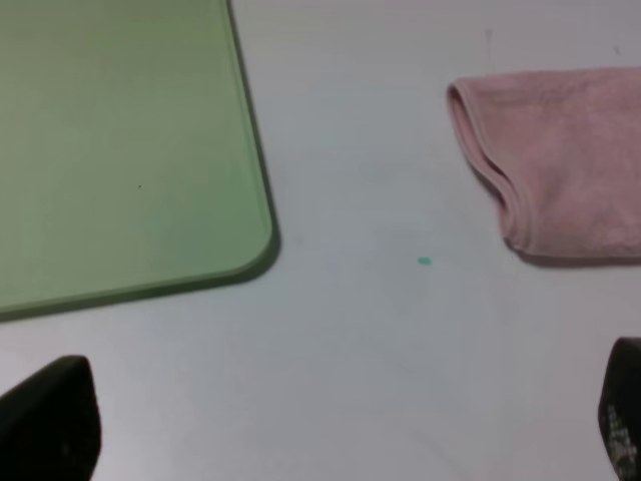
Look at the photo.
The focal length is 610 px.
left or right from the fingertips to the tray near (120, 131)	left
the tray near (120, 131) depth along approach from the fingertips	35.0 cm
